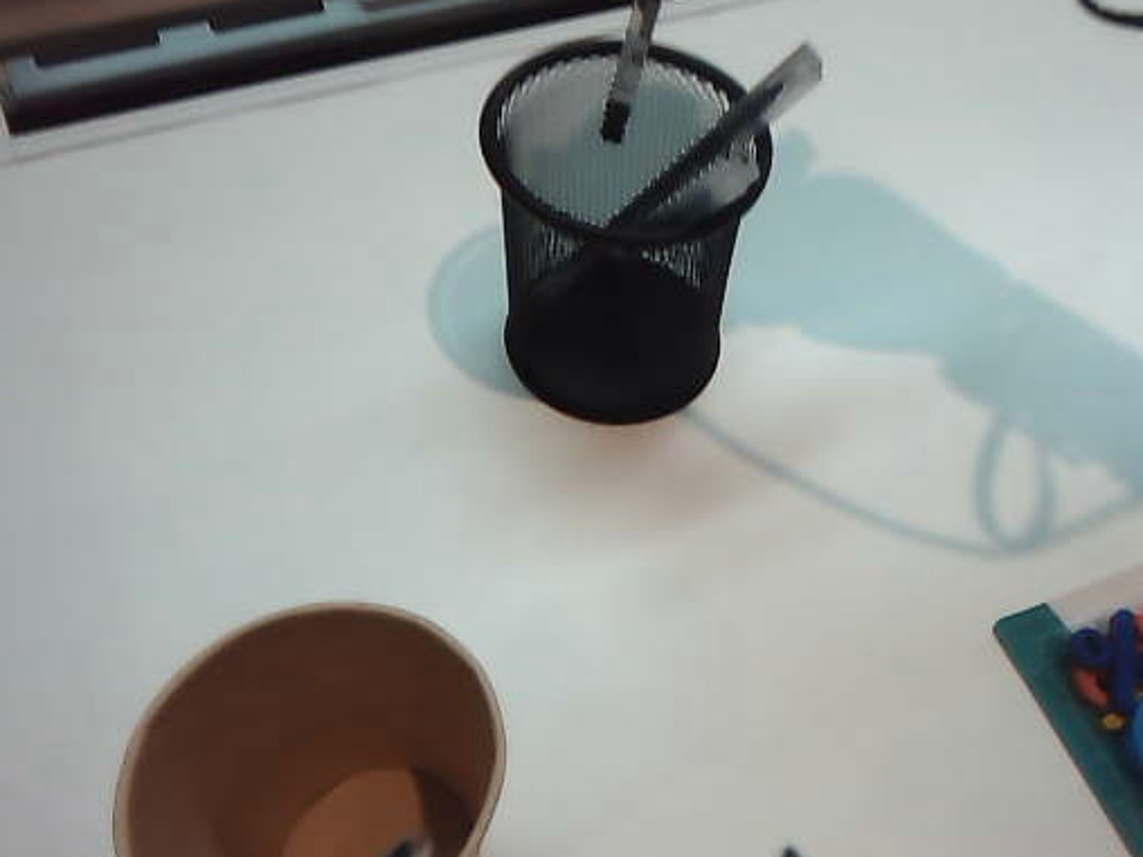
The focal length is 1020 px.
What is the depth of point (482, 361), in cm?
38.7
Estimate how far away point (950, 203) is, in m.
0.461
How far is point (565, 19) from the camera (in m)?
0.502
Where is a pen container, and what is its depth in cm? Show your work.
Pixel: (619, 250)
Opposite edges: (505, 231), (736, 231)
Apparent size = 736 − 505 = 231 px
Physical size ≈ 7.3 cm
Distance from the camera = focal length × physical size ÷ apparent size = 1020 × 7.3 ÷ 231 = 32.2 cm
